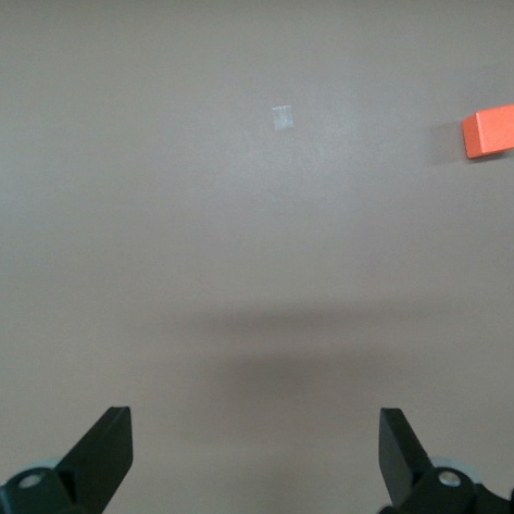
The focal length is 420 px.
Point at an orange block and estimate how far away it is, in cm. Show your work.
Location: (493, 128)
Edge pixels: (488, 108), (497, 152)
Apparent size = sqrt((497 - 488)^2 + (152 - 108)^2) = 45 px
Real size: about 5.2 cm
Depth = focal length * real size / apparent size = 420 * 5.2 / 45 = 48.5 cm
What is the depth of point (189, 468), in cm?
60.1
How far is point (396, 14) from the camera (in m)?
0.524
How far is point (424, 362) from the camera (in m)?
0.566
